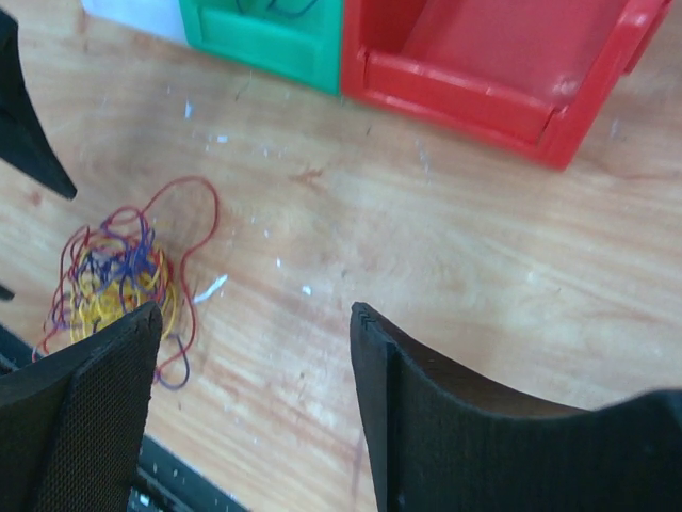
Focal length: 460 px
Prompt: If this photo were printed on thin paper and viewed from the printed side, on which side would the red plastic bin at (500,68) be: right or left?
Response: right

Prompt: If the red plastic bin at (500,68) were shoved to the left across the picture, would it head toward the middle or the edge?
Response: the middle

